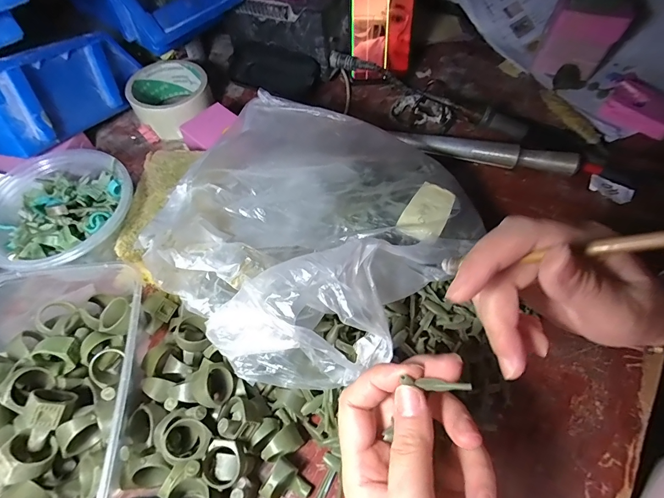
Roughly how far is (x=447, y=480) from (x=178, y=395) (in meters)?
0.17

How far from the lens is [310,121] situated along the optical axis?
317mm

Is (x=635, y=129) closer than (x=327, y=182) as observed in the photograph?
No

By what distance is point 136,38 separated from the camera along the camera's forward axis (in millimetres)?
389

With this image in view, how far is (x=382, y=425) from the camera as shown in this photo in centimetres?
21.1

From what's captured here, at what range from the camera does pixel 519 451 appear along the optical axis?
0.26m

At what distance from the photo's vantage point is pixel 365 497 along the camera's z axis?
0.18 metres

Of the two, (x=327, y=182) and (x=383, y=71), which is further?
(x=383, y=71)

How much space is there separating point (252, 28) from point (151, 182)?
0.795ft

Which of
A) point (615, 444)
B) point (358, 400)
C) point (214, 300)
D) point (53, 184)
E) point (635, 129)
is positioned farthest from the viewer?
point (635, 129)

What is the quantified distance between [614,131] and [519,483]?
0.39 metres

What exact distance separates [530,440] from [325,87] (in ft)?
1.38

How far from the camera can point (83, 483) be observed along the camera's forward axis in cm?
22.4

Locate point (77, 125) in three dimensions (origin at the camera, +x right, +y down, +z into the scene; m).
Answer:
(-0.260, -0.126, 0.375)

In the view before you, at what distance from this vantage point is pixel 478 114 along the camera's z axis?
15.31 inches

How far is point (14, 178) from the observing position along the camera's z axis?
0.33 m

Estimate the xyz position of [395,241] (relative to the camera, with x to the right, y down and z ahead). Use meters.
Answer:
(0.048, -0.006, 0.276)

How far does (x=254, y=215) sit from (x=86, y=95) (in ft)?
0.85

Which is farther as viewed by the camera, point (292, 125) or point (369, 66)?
point (369, 66)

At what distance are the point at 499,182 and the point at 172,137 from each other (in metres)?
0.36

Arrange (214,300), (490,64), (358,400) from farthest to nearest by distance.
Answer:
1. (490,64)
2. (214,300)
3. (358,400)

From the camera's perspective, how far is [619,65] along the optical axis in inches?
18.91

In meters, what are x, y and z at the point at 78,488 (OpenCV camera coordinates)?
(-0.152, 0.144, 0.222)
